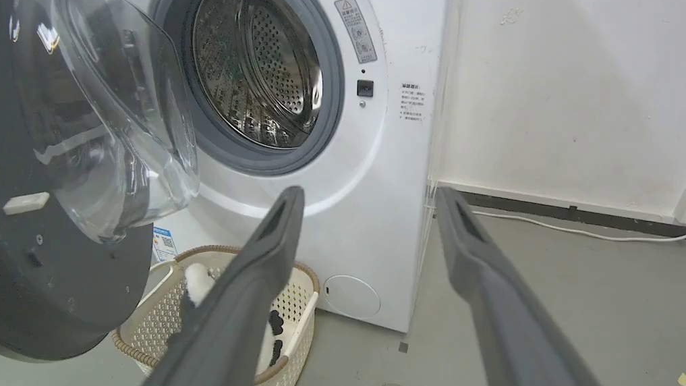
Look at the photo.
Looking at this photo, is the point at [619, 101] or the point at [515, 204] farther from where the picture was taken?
I'd go with the point at [515, 204].

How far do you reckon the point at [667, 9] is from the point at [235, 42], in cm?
Just about 95.5 cm.

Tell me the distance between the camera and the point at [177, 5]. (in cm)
It's roughly 50.2 cm from the lens.

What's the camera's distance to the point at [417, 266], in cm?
It's about 54.5 cm away.

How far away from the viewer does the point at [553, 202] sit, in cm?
Maybe 92.9 cm.

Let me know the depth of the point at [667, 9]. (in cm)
Around 63.7 cm.

